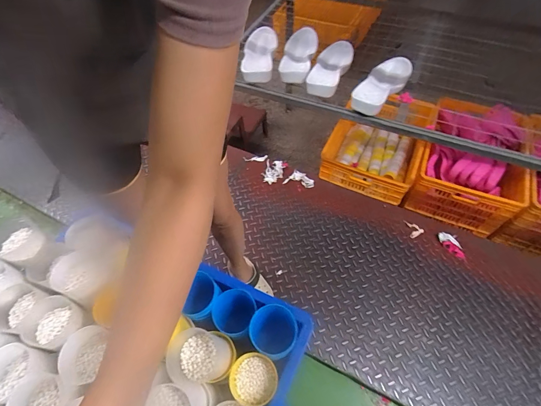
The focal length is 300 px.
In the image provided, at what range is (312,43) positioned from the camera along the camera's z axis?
3.677ft

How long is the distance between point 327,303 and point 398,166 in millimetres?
866

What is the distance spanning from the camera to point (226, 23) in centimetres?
21.6

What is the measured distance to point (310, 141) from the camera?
6.316ft

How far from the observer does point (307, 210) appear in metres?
1.206

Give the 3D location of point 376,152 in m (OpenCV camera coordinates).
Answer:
(0.578, -0.278, 1.621)

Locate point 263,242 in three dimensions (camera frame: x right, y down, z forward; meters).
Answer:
(-0.025, 0.155, 1.145)

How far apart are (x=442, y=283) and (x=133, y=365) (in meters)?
1.061

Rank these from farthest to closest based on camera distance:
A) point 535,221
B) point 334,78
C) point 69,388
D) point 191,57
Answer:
point 535,221 > point 334,78 > point 69,388 > point 191,57

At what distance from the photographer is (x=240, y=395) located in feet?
1.333

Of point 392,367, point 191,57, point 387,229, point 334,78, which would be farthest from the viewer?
point 387,229

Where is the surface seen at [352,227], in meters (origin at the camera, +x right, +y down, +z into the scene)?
(0.316, 0.094, 1.147)

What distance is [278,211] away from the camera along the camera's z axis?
121.4cm

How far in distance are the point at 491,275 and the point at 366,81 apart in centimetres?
79.0

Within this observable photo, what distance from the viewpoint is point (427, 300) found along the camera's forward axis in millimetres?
988

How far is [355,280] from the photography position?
1.045 m

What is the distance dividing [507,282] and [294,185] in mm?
819

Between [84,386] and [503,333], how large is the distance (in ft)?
3.665

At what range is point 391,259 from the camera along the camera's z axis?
1074 mm

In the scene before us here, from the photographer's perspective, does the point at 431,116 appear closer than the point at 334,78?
No

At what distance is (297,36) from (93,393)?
1.244m

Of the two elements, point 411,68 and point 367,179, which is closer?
point 411,68
